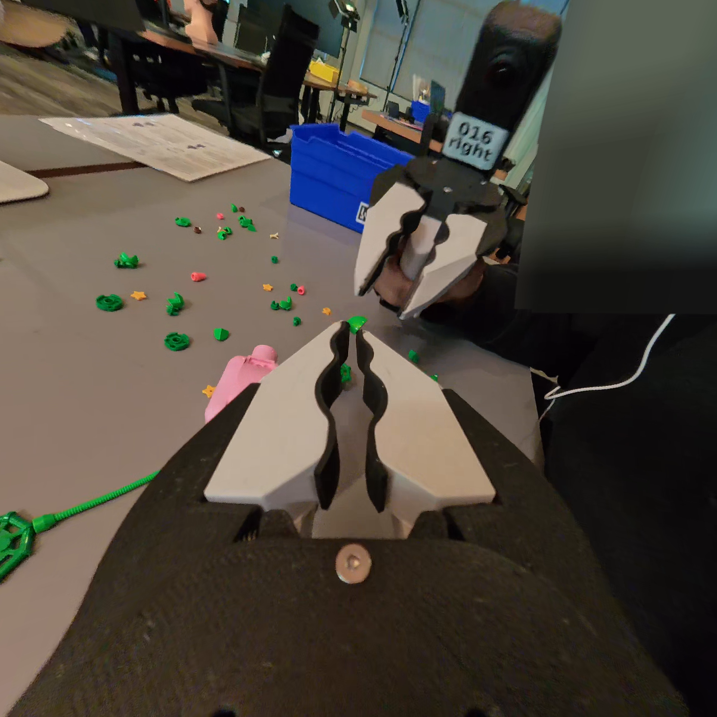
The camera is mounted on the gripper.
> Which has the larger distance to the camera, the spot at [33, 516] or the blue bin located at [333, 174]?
The blue bin located at [333, 174], I'd say.
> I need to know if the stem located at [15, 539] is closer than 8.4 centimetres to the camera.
No
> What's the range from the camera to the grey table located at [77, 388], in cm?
I'd estimate 18.2 centimetres.
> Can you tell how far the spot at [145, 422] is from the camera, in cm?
18.0 centimetres or so.
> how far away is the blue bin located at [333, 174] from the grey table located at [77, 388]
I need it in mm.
Just about 412 millimetres.
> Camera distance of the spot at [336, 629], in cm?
Approximately 4.3 centimetres.
